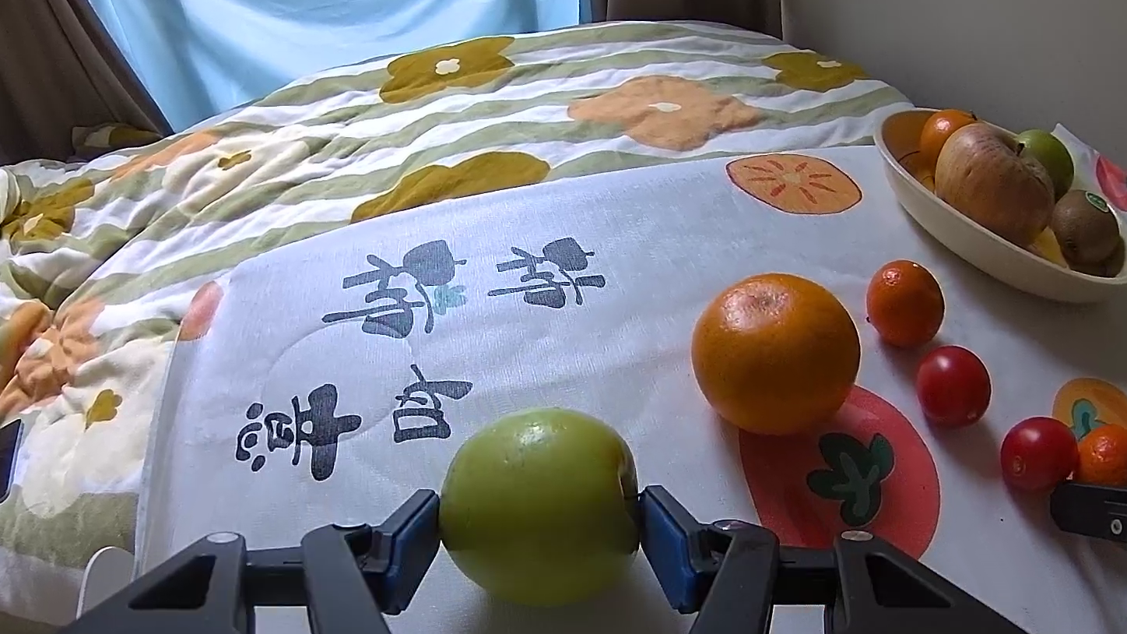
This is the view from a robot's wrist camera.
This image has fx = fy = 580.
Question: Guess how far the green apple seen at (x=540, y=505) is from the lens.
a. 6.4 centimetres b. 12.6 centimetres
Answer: b.

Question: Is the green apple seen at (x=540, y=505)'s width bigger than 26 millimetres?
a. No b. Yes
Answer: b.

